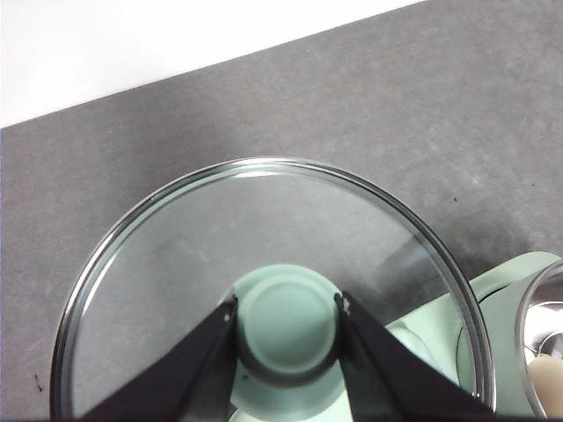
Where along the depth axis is pixel (69, 44), counting from the camera?
15.2 inches
Where along the depth axis is pixel (309, 315), counting from the camera?
4.2 inches
Where along the depth axis is pixel (141, 57), counting from the camera?
17.6 inches
